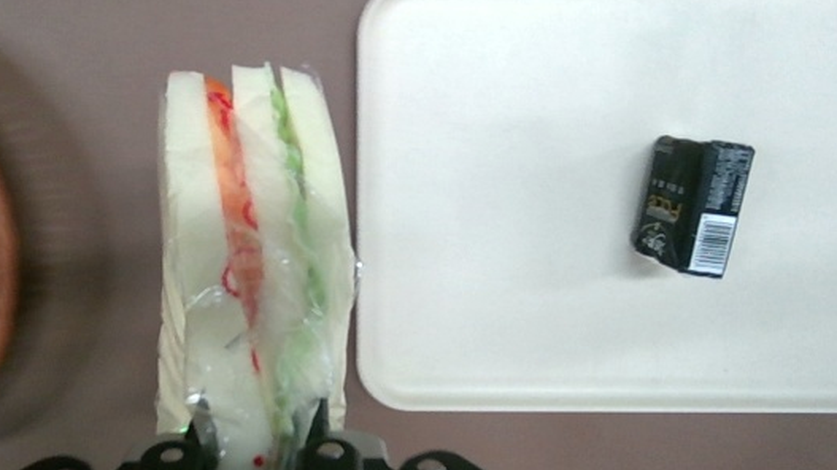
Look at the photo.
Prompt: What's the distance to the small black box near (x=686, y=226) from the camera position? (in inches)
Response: 13.0 inches

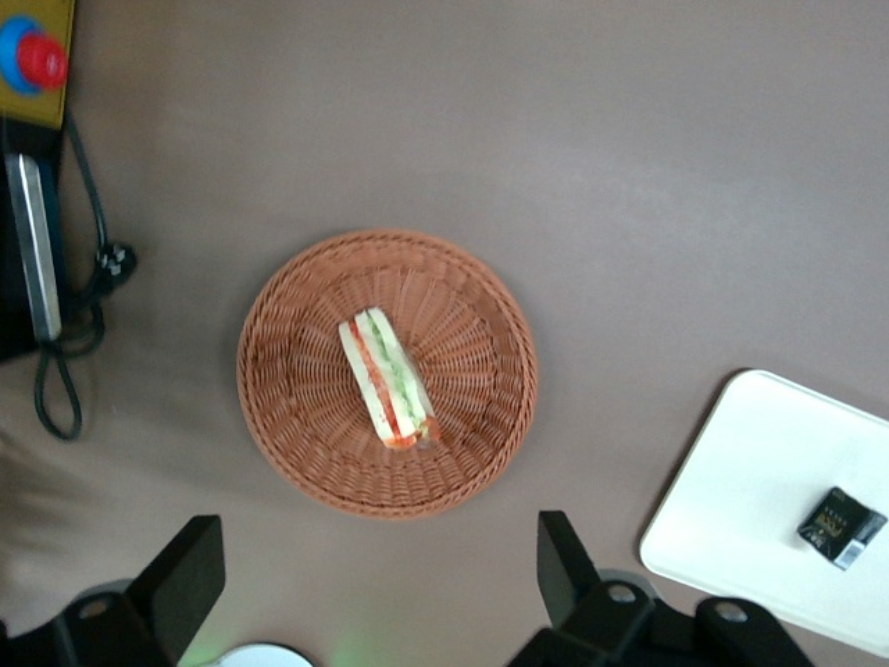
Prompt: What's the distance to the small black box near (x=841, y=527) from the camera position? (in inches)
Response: 23.0 inches

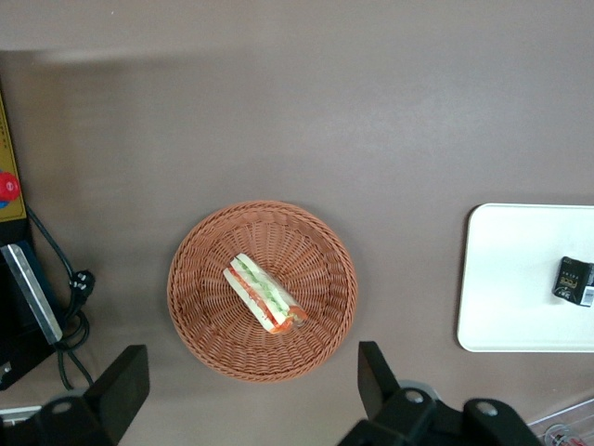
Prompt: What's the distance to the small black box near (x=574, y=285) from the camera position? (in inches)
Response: 23.4 inches

